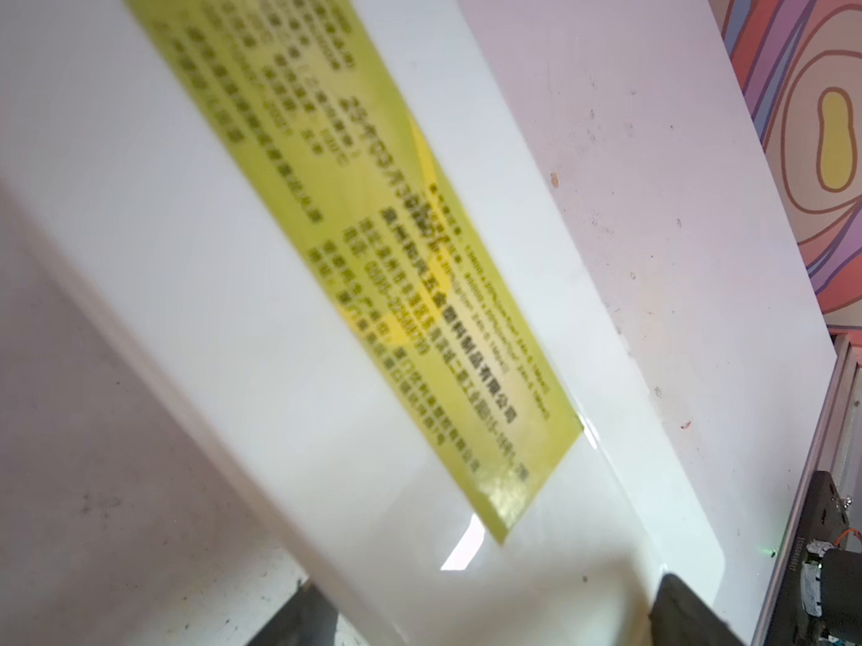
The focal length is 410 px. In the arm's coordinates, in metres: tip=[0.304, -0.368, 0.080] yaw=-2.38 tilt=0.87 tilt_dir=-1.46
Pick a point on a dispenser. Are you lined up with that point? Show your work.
Dispenser: at (251, 268)
Where the gripper would land if lowered straight down: (379, 543)
Gap right in the picture ≈ -0.054 m
Gap up in the picture ≈ 0.055 m
Picture right, in the arm's axes = (cos(yaw), sin(yaw)) = (cos(-2.38), sin(-2.38)) = (-0.724, -0.690)
Picture up, in the arm's axes = (-sin(yaw), cos(yaw)) = (0.690, -0.724)
Move = gap right * picture right + gap up * picture up = -0.054 * (-0.724, -0.690) + 0.055 * (0.690, -0.724) = (0.077, -0.003) m
Goal = tip + move = (0.304, -0.368) + (0.077, -0.003) = (0.381, -0.371) m
Distance to move = sqrt(0.077^2 + (-0.003)^2) = 0.077 m
Lined up (within 0.02 m)? 0.077 >= 0.02, so no
